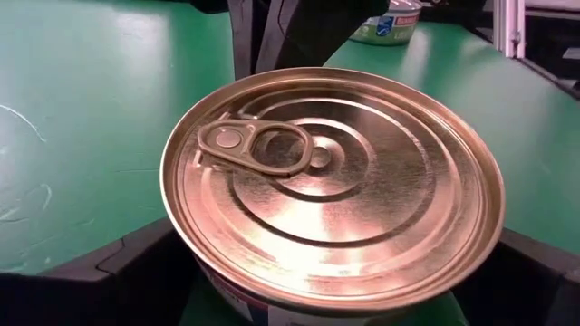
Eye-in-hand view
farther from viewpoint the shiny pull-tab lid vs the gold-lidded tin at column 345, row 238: The shiny pull-tab lid.
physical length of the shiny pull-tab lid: 32 mm.
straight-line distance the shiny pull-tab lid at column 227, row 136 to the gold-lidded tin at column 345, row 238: 45 mm.
